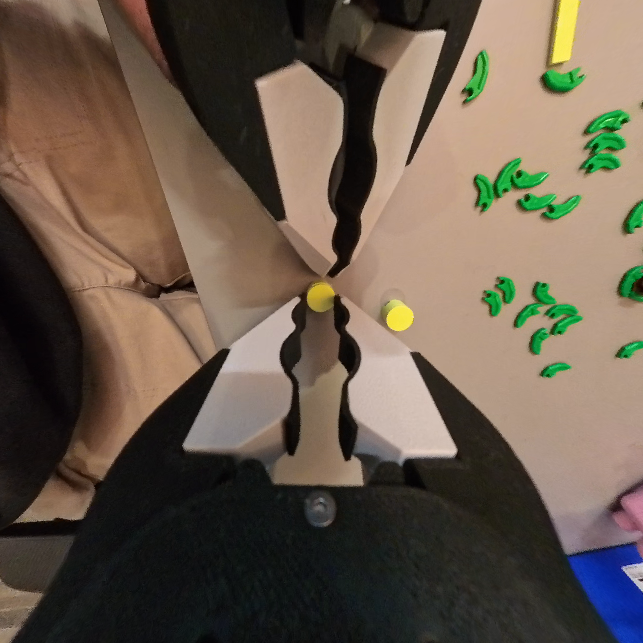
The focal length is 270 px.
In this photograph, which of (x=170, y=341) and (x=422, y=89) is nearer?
(x=422, y=89)

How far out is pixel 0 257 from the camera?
0.525 ft

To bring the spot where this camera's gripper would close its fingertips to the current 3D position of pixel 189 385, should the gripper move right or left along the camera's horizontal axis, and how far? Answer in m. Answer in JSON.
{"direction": "left", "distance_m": 0.039}

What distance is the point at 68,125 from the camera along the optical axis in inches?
7.04

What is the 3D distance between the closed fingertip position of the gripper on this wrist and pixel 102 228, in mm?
193

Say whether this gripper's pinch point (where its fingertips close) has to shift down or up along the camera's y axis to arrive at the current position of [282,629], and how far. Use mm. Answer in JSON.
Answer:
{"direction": "down", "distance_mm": 57}

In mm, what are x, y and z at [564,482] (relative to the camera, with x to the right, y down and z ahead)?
(209, 139, 233)

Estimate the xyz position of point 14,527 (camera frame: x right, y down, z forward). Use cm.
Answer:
(-32.4, 21.8, 28.5)

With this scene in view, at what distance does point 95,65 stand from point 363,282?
0.22 meters

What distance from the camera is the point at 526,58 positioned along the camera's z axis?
12.6 centimetres

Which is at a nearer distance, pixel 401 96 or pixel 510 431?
pixel 401 96

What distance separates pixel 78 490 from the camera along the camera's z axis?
0.26 m

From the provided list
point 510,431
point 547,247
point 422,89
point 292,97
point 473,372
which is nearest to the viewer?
point 292,97

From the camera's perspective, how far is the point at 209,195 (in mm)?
144

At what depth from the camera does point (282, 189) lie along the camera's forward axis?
84mm

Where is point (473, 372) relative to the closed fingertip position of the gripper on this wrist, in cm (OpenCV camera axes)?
(10.7, 5.0, 3.7)

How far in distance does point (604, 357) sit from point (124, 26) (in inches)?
13.01

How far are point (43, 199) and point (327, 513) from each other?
0.27 meters

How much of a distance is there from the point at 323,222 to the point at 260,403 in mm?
71

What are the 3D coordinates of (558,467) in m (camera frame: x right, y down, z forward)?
(0.199, 0.123, 0.227)

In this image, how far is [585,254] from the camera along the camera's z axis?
161 millimetres

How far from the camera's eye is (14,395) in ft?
0.47

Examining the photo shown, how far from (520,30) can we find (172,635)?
224 mm

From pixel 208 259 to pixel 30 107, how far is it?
0.519ft

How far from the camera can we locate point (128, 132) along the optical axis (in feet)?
0.62

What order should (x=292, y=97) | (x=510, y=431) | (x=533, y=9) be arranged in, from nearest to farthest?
(x=292, y=97) → (x=533, y=9) → (x=510, y=431)

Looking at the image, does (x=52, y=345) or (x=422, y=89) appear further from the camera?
(x=52, y=345)
